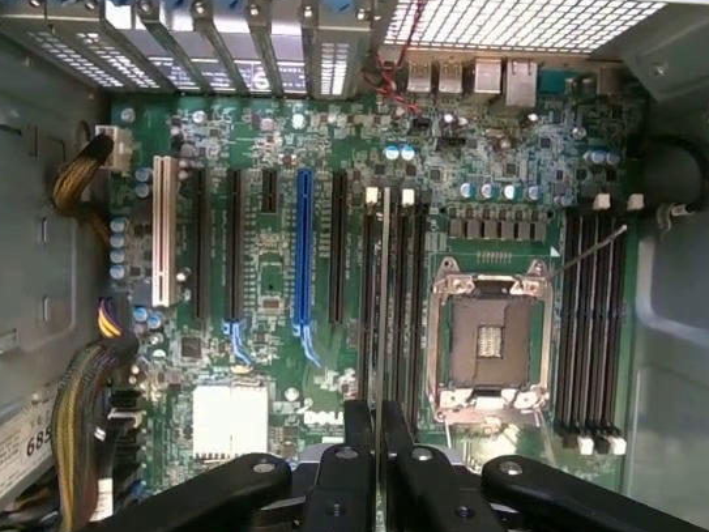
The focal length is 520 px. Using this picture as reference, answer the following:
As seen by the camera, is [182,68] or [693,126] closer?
[182,68]

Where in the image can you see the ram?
(380,362)

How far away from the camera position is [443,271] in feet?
1.03

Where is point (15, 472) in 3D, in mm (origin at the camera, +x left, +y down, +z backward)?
(155, 94, -227)

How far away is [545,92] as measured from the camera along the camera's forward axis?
0.31 metres

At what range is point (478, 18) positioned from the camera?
22.8 centimetres

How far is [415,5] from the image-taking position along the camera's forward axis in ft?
0.70

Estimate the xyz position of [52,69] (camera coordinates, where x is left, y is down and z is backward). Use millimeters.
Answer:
(148, -96, -242)

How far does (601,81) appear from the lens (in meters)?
0.29

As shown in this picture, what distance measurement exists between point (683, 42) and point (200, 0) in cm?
20.1

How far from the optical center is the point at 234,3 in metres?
0.19

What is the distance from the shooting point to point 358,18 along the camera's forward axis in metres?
0.20

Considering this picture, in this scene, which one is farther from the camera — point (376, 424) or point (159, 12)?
point (159, 12)

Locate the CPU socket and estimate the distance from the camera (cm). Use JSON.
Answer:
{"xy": [490, 340], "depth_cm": 32.0}

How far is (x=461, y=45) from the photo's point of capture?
26.6cm

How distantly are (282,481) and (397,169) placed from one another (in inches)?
9.34

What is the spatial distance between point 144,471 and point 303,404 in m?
0.11

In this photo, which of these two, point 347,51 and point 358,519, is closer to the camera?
point 358,519

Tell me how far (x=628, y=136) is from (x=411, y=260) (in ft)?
0.51
